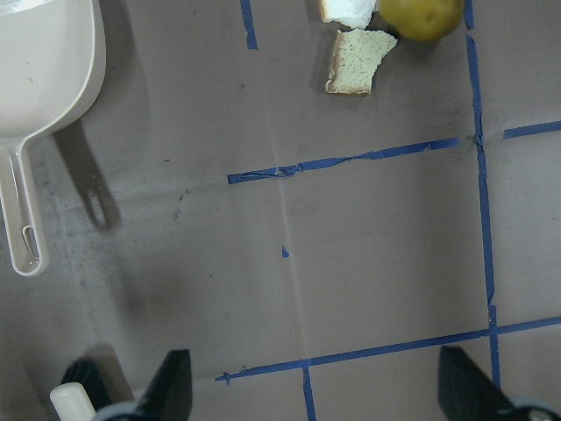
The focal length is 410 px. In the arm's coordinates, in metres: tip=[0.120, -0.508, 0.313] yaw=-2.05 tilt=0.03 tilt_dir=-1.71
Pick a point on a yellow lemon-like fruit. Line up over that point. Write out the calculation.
Yellow lemon-like fruit: at (419, 19)
Going straight down, the gripper lands at: (286, 232)
Gap right in the image: about 0.132 m
Gap up in the image: about 0.216 m
Image right, in the arm's axes = (cos(yaw), sin(yaw)) = (cos(-2.05), sin(-2.05)) = (-0.461, -0.887)
Image up, in the arm's axes = (-sin(yaw), cos(yaw)) = (0.887, -0.461)
Move = gap right * image right + gap up * image up = 0.132 * (-0.461, -0.887) + 0.216 * (0.887, -0.461) = (0.131, -0.217) m
Target = tip + move = (0.120, -0.508) + (0.131, -0.217) = (0.251, -0.725) m
Distance to move = sqrt(0.131^2 + (-0.217)^2) = 0.253 m
Lined up before moving (within 0.02 m)? 0.253 >= 0.02, so no
